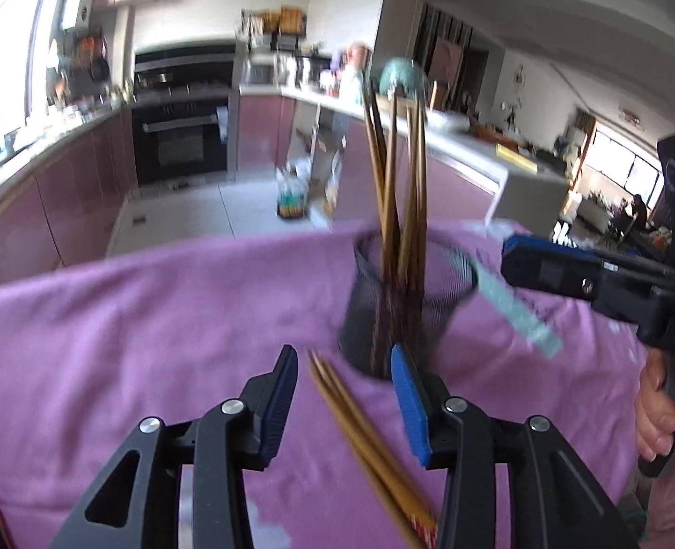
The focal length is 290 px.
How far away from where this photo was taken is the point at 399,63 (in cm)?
127.3

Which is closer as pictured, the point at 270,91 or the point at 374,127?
the point at 374,127

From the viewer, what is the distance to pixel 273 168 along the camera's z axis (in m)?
2.246

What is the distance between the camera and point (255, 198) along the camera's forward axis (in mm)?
1962

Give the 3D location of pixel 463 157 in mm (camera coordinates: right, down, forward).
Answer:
(347, -326, 700)

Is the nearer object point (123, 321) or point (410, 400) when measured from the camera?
point (410, 400)

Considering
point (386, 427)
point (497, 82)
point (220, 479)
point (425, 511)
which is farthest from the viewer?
point (497, 82)

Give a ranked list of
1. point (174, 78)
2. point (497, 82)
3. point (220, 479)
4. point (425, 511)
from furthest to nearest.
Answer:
point (497, 82) > point (174, 78) > point (425, 511) > point (220, 479)

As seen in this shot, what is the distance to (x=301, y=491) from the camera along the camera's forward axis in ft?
0.448

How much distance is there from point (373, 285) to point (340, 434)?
0.102 meters

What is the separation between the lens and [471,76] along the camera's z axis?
300.6 cm

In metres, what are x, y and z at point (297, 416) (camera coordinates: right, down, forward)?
(-0.027, 0.096, 0.178)

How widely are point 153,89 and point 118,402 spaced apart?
238.0 centimetres

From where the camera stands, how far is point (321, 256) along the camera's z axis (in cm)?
30.9

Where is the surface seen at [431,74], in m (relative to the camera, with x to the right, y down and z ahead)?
(1.129, -2.450, 2.763)

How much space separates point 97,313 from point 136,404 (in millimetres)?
107

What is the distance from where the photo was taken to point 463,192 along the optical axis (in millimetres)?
743

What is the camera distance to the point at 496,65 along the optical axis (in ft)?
9.798

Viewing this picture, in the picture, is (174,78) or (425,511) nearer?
(425,511)

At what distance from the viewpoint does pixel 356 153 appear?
47.36 inches

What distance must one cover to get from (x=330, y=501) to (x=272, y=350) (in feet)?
0.400

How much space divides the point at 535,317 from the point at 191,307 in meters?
0.377

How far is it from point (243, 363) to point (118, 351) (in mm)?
110
